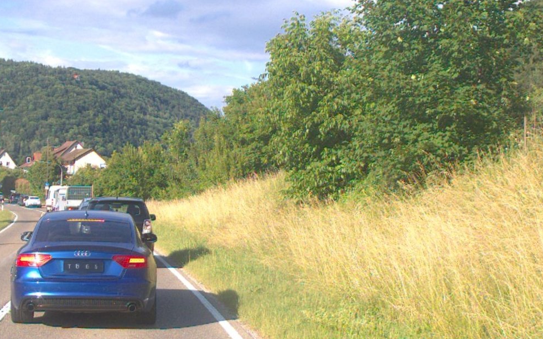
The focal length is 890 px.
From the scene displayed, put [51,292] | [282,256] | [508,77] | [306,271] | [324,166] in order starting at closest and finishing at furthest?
1. [51,292]
2. [306,271]
3. [282,256]
4. [508,77]
5. [324,166]

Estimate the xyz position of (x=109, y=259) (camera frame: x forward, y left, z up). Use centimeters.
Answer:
(1022, 187, -100)

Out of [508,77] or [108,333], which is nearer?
[108,333]

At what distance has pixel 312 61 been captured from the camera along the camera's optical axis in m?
29.6

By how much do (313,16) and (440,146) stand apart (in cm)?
977

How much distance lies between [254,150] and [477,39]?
3734cm

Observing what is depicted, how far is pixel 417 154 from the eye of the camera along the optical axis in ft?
69.7

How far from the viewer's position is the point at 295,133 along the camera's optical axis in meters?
28.6

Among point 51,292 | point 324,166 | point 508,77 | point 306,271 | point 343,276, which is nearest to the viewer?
point 51,292

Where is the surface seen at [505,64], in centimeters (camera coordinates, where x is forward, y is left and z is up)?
(2130, -534, 229)

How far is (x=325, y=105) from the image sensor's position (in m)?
27.6

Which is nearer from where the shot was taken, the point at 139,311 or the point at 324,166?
the point at 139,311

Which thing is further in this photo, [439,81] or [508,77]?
[508,77]

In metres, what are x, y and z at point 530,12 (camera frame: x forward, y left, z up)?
(21.68, -5.99, 3.47)

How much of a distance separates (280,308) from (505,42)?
462 inches

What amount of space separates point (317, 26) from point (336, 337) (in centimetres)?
2150

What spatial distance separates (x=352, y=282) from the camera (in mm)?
13602

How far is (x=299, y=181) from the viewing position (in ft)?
96.1

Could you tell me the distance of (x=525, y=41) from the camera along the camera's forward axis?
21.3 m

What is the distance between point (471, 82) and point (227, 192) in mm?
20910

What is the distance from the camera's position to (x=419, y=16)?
2028 cm

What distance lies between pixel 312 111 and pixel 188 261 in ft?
27.6

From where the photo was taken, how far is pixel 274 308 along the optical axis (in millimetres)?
11909
